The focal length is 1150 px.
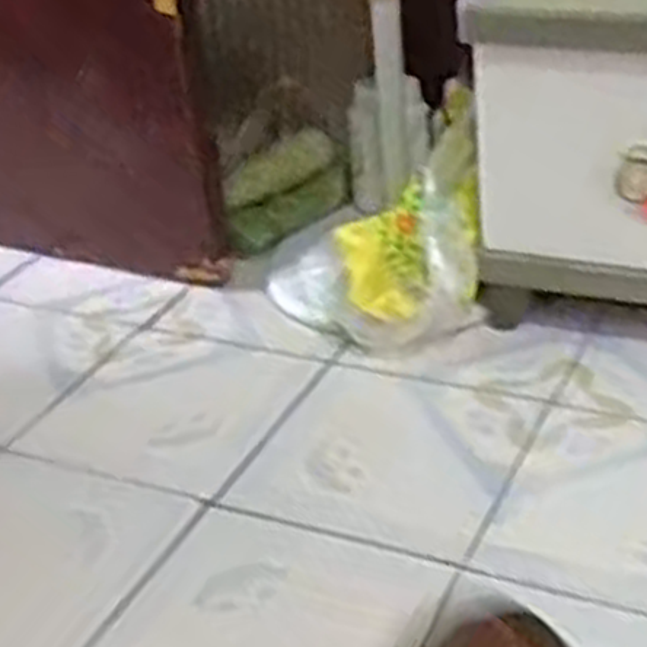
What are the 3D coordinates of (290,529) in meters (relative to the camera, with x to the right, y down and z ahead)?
(-0.033, 0.211, 1.201)

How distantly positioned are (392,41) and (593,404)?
53.1cm

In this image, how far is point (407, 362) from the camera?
1.400 metres

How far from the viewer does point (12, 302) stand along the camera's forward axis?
1702 millimetres

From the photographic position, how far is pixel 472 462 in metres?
1.268

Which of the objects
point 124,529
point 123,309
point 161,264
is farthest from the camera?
point 161,264

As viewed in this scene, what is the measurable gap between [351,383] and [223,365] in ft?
0.594

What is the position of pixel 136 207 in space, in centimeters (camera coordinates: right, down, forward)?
(-31.8, -19.7, 195.9)

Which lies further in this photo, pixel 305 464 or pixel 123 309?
pixel 123 309

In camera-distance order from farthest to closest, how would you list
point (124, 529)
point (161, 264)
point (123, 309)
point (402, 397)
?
point (161, 264) > point (123, 309) > point (402, 397) > point (124, 529)

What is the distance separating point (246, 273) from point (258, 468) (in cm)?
42.9

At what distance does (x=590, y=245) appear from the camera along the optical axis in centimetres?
138.5

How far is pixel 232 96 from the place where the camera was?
5.902 ft

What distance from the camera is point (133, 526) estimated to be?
124.0cm

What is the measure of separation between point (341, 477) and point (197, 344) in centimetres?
34.1

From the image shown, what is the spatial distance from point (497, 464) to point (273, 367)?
1.141 ft

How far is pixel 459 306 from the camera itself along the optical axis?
1.405 meters

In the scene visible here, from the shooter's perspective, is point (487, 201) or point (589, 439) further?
point (487, 201)

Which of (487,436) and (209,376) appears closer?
(487,436)

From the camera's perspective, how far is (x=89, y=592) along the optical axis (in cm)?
117.6

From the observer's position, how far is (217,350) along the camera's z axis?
4.993 ft

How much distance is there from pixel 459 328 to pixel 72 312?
22.75 inches

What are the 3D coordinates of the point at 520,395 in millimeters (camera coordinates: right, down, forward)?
(232, 85, 1350)
